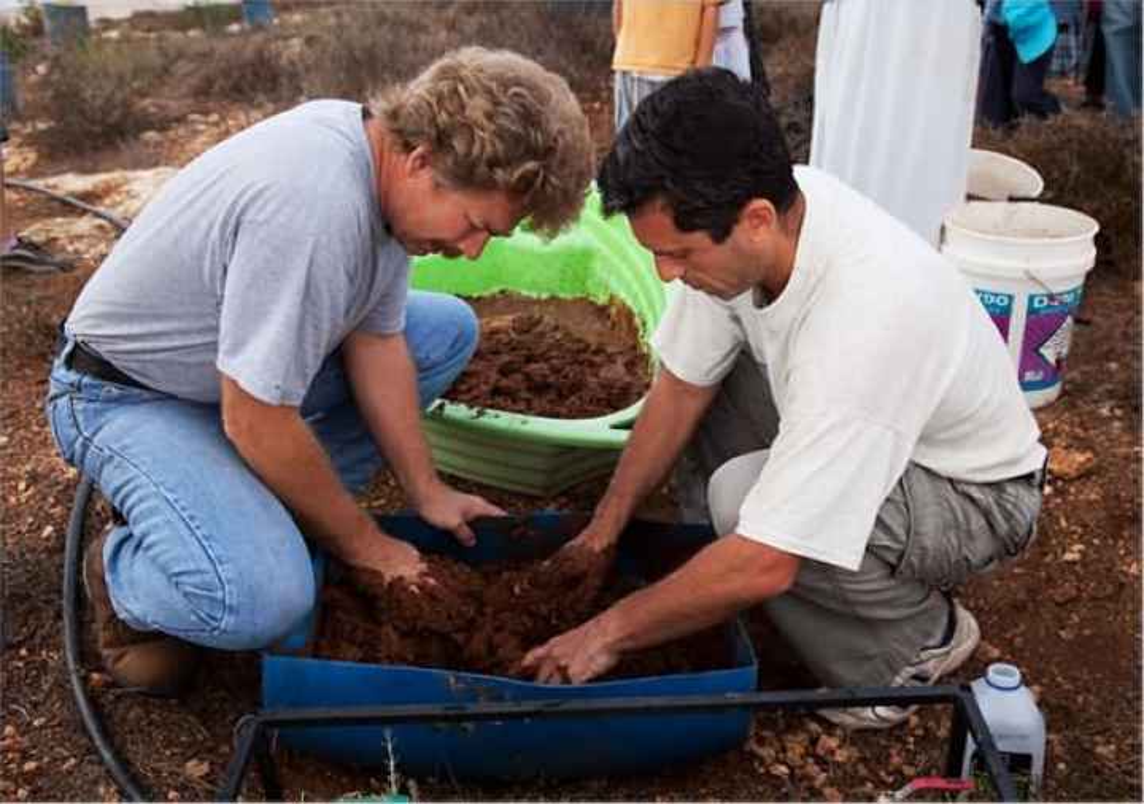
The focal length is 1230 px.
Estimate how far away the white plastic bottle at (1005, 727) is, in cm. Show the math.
Endpoints: (994, 662), (1030, 798)
Physical span ≈ 23.1 cm
Span in pixels = √((1030 - 994)² + (798 - 662)²) = 141 px
Distance = focal length · physical span / span in pixels = 1230 · 23.1 / 141 = 201.5 cm
